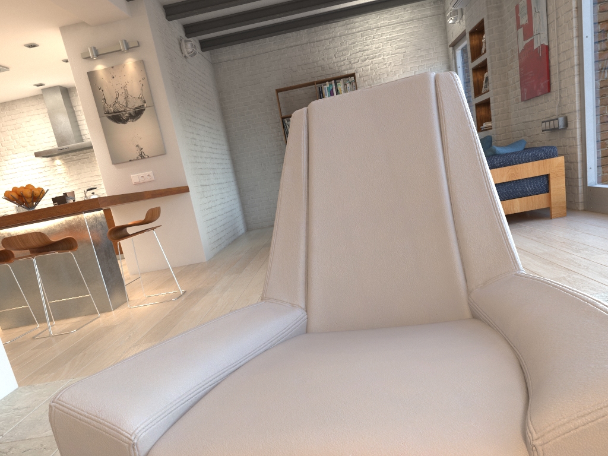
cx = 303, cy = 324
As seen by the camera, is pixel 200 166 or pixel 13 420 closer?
pixel 13 420

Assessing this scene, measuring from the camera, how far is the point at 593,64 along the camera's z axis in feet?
14.4

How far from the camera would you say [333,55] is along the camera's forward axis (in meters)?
8.65

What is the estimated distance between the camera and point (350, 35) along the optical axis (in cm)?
855

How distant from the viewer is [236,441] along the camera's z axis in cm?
84

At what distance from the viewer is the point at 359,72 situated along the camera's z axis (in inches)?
343

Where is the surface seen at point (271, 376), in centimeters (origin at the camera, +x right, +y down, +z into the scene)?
(-7, 11, 108)

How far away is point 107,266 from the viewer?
4442mm

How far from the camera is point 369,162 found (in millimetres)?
1335

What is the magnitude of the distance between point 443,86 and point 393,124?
144 millimetres

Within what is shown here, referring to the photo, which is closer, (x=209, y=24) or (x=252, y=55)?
(x=209, y=24)

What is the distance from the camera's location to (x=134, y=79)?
5784 mm

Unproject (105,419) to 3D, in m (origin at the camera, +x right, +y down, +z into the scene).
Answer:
(-0.34, 0.16, 0.89)

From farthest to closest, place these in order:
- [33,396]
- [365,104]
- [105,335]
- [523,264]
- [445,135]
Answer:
[105,335], [523,264], [33,396], [365,104], [445,135]

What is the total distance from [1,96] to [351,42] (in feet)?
18.6

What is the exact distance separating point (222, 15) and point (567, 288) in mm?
7534

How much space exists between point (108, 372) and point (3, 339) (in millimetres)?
3682

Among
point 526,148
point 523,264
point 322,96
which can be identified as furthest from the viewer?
point 322,96

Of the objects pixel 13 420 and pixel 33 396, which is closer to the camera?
pixel 13 420

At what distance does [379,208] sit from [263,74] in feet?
27.8

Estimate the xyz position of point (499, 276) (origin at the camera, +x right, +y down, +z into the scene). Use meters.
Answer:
(0.45, -0.11, 1.19)

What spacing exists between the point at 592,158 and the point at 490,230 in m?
4.23

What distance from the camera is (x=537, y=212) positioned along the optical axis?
206 inches
